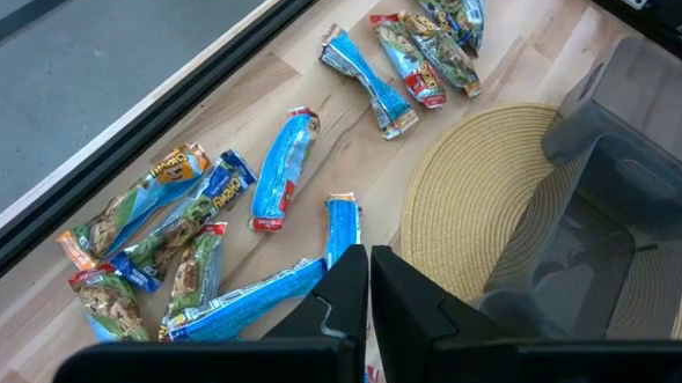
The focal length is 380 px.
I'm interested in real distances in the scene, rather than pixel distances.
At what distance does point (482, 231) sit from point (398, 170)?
0.10 meters

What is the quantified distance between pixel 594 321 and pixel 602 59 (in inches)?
13.65

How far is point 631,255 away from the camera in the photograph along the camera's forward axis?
39.7 centimetres

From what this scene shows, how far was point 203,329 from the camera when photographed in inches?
10.49

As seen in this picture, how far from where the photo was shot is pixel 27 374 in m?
0.26

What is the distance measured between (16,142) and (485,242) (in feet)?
4.55

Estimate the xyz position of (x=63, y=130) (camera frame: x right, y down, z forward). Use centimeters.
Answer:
(-88.5, -19.5, 116.8)

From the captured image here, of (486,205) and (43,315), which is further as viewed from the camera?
(486,205)

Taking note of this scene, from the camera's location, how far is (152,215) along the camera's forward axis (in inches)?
12.47

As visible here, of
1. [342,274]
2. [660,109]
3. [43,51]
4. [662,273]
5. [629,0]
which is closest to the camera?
[342,274]

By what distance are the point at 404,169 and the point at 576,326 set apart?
0.730 feet

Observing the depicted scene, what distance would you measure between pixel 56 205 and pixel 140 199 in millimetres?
69

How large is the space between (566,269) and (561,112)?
0.585ft

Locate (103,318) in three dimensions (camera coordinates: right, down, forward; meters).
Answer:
(-0.172, 0.092, 0.265)

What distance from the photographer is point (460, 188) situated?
0.39 meters

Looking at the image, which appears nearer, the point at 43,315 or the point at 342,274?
the point at 342,274

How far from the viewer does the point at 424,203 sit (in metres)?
0.37

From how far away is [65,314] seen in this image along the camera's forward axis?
281 mm

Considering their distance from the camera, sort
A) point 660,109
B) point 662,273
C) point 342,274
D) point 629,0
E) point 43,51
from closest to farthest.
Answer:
point 342,274, point 662,273, point 660,109, point 629,0, point 43,51

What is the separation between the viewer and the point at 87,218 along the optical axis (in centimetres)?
30.7

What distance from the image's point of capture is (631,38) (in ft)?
1.30

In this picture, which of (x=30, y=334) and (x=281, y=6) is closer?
(x=30, y=334)

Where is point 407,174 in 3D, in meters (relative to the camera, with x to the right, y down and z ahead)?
(0.067, -0.018, 0.382)
